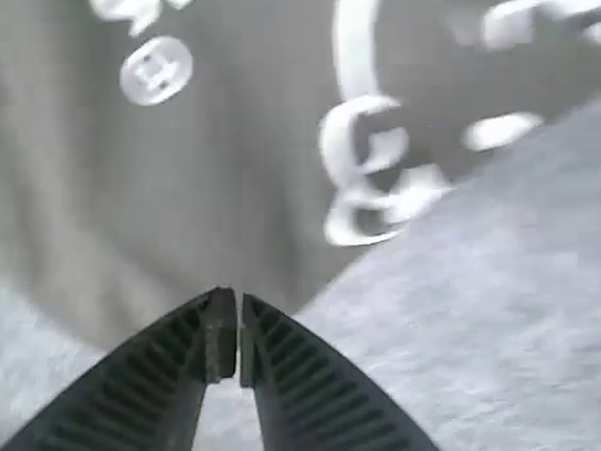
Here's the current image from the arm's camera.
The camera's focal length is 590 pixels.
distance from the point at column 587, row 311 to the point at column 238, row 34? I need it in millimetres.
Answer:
140 millimeters.
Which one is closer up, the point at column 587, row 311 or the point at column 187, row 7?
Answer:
The point at column 187, row 7.
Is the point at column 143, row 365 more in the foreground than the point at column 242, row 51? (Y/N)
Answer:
Y.
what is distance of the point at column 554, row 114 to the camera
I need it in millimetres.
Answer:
158 millimeters.
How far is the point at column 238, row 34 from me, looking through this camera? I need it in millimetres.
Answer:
145 millimeters.
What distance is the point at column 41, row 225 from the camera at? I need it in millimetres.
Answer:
177 millimeters.
